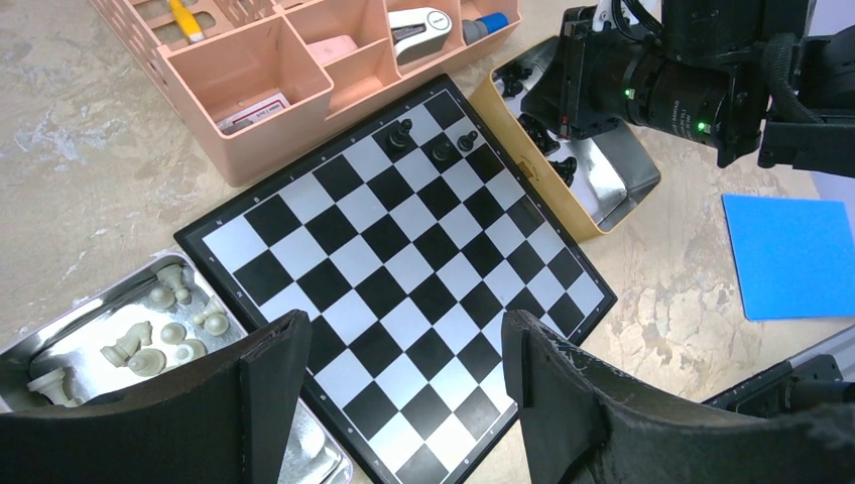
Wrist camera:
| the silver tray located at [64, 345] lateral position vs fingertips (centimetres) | 23 left |
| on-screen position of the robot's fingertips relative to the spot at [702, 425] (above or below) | above |
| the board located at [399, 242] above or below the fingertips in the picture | above |
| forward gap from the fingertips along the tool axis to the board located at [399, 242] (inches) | 7 |
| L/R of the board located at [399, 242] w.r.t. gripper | left |
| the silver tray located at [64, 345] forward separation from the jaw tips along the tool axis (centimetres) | 6 |
